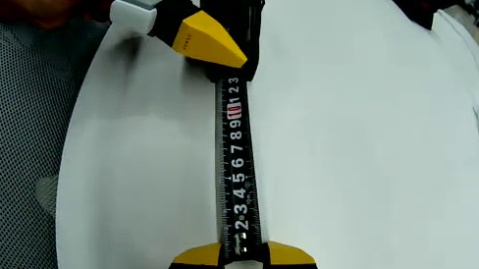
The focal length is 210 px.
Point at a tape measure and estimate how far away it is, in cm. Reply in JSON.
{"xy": [239, 223], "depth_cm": 10.9}
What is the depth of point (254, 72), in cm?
16.4
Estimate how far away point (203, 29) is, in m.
0.120
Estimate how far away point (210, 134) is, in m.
0.157
